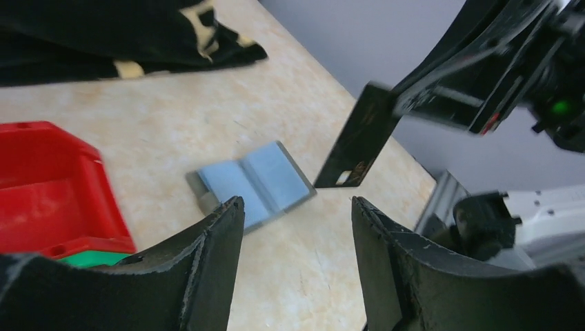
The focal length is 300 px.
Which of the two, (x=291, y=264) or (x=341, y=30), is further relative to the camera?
(x=341, y=30)

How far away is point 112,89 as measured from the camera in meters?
0.393

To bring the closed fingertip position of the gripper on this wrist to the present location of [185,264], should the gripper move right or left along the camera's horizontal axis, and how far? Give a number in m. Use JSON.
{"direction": "left", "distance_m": 0.027}

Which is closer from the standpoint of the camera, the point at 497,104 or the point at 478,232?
the point at 497,104

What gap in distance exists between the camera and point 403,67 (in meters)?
0.726

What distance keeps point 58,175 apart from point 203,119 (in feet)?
0.652

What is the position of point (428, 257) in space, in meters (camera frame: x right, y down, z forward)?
(0.033, 0.023, 0.075)

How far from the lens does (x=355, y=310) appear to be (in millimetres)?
387

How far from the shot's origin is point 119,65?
0.406 metres

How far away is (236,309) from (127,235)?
0.441 ft

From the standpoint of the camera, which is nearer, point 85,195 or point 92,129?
point 85,195

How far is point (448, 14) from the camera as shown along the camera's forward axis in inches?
24.88

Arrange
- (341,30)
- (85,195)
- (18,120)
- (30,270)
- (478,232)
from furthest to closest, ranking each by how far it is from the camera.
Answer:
(341,30) > (478,232) > (18,120) > (85,195) > (30,270)

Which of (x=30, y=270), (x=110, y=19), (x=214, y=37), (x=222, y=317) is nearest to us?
(x=30, y=270)

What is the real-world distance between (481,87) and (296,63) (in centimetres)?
53.2

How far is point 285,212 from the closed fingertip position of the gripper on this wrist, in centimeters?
27.0

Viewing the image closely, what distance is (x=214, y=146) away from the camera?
1.398 ft

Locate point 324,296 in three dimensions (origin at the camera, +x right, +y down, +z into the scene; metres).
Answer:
(0.034, 0.165, 0.376)

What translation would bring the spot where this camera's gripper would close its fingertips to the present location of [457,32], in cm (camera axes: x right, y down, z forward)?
(11.8, -11.7, 6.8)

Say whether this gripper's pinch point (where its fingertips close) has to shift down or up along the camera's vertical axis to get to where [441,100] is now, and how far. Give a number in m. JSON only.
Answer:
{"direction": "up", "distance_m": 0.067}

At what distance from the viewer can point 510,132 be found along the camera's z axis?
0.657 m

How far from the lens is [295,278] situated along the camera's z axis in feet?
1.213

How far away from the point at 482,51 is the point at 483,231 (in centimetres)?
31.2

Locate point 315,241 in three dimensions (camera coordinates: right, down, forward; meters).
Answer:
(0.026, 0.107, 0.420)

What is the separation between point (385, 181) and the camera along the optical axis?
604 millimetres

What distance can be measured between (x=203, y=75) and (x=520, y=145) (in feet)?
2.237

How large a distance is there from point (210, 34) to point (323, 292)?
42.5 cm
